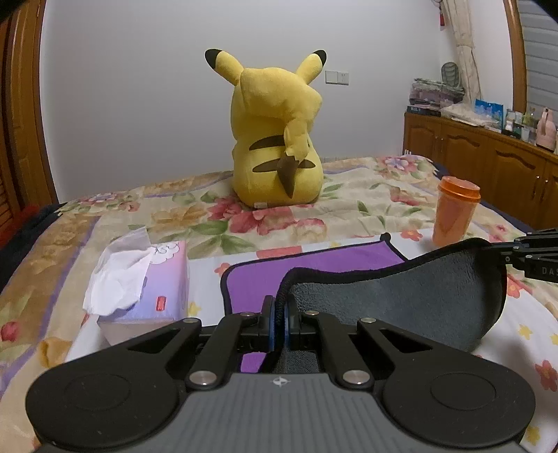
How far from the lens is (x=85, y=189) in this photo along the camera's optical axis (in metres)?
1.331

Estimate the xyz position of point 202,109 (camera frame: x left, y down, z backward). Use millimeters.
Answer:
(469, -775, -1340)

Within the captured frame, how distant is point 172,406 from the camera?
0.045m

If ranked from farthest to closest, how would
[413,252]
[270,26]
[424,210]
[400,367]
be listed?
[270,26]
[424,210]
[413,252]
[400,367]

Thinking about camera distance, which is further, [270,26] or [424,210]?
[270,26]

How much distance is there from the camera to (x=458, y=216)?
0.361 m

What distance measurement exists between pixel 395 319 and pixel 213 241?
396mm

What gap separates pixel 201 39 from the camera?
1.116m

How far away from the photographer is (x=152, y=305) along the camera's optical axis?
0.766 feet

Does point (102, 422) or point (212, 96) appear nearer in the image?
point (102, 422)

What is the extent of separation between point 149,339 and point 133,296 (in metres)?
0.196

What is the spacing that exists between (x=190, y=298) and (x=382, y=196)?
1.940 ft

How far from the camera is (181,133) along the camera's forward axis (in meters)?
1.376

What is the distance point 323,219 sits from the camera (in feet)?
1.926

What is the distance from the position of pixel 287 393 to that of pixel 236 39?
5.504 ft

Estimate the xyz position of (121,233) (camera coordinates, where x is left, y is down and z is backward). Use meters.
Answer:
(0.375, -0.017, -0.524)

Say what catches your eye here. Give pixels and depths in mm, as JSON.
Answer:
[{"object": "floral sheet", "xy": [349, 206], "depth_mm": 637}, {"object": "towel", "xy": [401, 289], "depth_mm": 190}, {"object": "tissue box", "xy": [146, 279], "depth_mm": 263}, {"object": "yellow plush toy", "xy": [276, 139], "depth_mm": 578}, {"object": "wooden cabinet", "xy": [488, 157], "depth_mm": 1045}]

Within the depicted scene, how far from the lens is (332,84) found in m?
1.456
